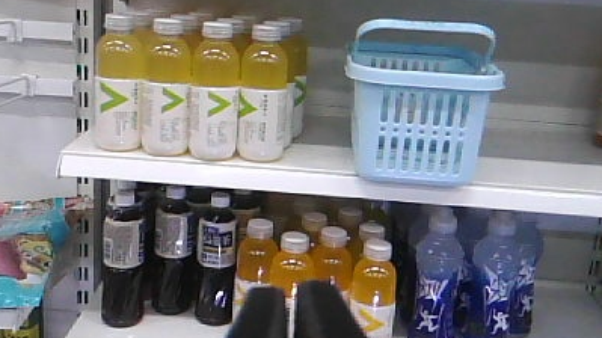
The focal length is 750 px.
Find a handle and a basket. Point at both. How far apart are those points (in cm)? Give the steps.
Handle: at (438, 27), depth ≈ 91.0 cm
Basket: at (421, 95), depth ≈ 92.2 cm
Difference across the image ≈ 8.4 cm
Depth difference = 92.2 - 91.0 = 1.2 cm
Total distance = sqrt(difference across the image^2 + depth difference^2) = sqrt(8.4^2 + 1.2^2) = 8.5 cm
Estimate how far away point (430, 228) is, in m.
0.95
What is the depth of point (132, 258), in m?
1.12
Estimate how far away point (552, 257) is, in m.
1.38
